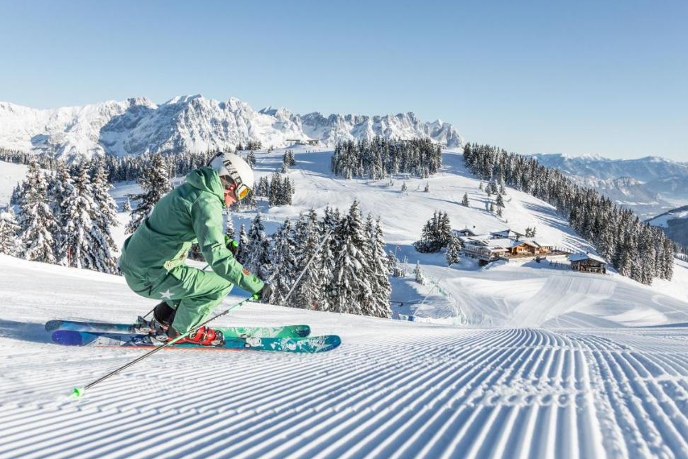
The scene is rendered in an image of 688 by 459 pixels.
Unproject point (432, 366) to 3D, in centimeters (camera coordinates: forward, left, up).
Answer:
(543, -113, -173)

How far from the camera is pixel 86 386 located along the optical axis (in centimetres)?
383

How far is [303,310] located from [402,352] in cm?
747

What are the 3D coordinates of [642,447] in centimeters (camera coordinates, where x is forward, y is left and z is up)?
(262, -183, -134)

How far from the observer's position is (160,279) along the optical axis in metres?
5.22

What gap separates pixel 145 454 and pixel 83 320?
5.60 meters

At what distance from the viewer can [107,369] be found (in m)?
4.65

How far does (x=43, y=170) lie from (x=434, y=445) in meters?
40.4

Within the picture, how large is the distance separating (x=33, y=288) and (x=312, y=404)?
360 inches

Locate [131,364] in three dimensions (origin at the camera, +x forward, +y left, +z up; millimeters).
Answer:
(4531, 2214, -1412)

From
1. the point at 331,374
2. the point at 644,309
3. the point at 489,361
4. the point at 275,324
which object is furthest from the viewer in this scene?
the point at 644,309

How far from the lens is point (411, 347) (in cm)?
741

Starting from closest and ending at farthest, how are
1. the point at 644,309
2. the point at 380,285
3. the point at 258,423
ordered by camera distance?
the point at 258,423 < the point at 380,285 < the point at 644,309

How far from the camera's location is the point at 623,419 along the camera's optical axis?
312 centimetres

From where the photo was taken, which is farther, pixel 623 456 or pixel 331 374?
pixel 331 374

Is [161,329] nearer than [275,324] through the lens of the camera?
Yes

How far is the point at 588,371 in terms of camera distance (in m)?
4.93

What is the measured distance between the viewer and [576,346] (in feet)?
25.9

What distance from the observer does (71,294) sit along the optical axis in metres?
9.79

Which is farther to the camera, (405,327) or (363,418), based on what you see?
(405,327)

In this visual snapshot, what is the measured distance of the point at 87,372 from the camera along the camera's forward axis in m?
4.44

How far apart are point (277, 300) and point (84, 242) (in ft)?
48.1

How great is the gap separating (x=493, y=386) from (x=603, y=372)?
5.32ft
